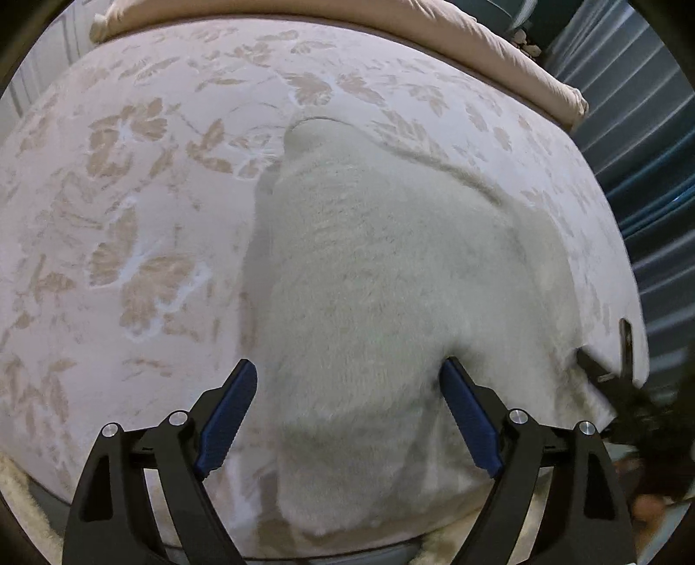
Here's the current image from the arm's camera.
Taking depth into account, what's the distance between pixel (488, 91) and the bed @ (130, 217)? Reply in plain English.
The real-world distance between pixel (488, 91) and the bed @ (130, 217) is approximately 745 millimetres.

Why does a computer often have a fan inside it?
The fan moves air through the computer to keep its parts from overheating.

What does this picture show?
A gripper with two dark jaws is reaching toward a rumpled, pale grey-green cloth lying on a light surface with a leafy floral pattern.

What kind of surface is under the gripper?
A pale, floral-patterned fabric surface

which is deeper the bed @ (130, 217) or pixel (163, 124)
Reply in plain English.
Of the bed @ (130, 217) and pixel (163, 124), the camera is farther from pixel (163, 124).

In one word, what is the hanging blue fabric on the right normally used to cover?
Window

